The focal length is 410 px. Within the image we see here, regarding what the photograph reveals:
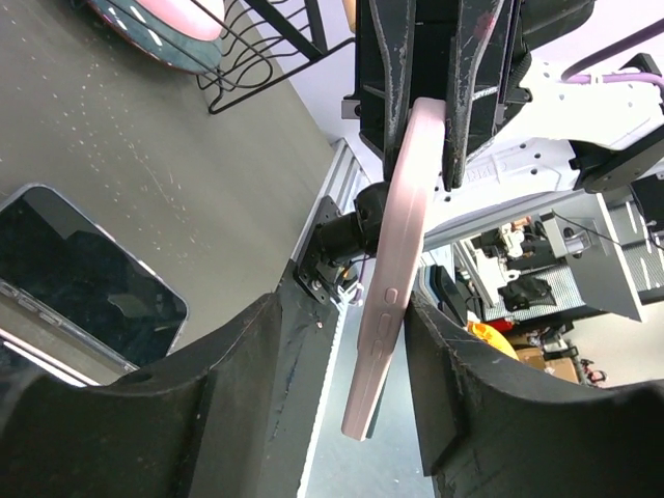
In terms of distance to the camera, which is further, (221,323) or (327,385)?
(327,385)

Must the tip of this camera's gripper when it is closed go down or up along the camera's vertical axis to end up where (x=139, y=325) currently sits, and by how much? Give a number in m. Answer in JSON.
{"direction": "down", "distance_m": 0.038}

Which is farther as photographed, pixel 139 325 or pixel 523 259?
pixel 523 259

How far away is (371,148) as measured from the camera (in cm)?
18.9

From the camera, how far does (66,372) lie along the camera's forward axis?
0.834 feet

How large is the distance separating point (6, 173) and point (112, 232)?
0.252 ft

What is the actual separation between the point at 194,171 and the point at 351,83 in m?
0.437

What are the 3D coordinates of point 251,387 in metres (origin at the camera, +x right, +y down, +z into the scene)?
(-0.021, 0.034, 0.100)

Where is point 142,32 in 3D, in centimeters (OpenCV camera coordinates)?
(-17.7, -19.8, 36.5)

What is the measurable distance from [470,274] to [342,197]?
0.885 metres

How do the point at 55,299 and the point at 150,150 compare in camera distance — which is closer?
the point at 55,299

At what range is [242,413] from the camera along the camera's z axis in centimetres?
9.1

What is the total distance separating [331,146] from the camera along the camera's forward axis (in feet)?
2.700

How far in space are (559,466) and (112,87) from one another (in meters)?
0.430

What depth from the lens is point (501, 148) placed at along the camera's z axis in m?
0.481

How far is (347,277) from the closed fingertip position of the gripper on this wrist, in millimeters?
471

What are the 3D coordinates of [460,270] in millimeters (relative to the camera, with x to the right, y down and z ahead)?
(442, 74, 1459)

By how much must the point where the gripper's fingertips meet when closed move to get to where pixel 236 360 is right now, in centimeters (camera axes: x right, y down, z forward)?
(-2.3, 0.5, -6.3)

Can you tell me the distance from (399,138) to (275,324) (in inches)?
2.90

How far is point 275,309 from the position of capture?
0.437 feet

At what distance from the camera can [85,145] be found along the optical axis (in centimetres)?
32.4

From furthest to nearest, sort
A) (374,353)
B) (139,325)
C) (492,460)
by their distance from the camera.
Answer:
1. (139,325)
2. (374,353)
3. (492,460)

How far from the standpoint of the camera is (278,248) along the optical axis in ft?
1.679

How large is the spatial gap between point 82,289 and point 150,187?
0.410ft

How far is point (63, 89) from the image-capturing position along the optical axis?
322mm

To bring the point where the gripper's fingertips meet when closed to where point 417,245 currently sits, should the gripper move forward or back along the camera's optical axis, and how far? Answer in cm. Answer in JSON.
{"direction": "back", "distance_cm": 2.9}

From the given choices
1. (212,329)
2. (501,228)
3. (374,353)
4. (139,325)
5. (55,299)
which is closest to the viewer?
(374,353)
